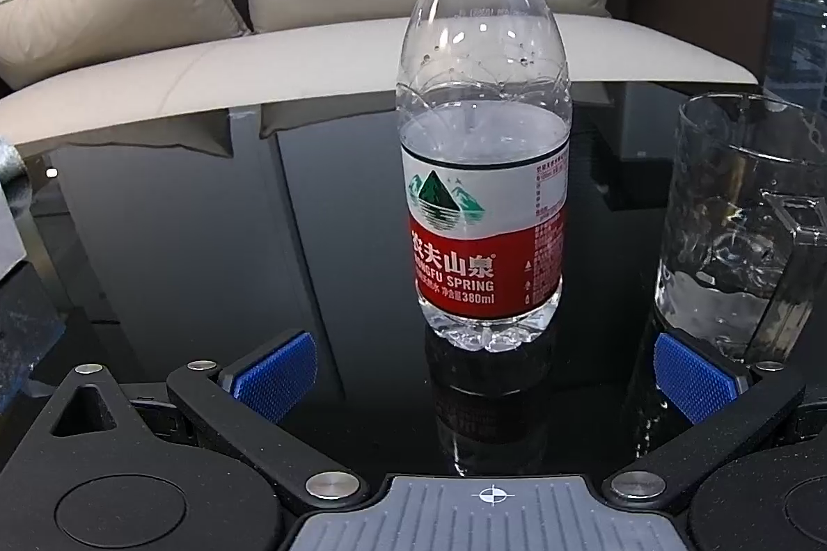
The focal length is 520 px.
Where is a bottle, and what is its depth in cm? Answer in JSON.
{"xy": [483, 82], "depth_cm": 16.5}
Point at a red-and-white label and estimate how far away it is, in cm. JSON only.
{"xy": [486, 229], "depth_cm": 18.3}
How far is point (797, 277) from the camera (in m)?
0.146
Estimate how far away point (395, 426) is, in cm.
20.2
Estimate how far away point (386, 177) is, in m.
0.406
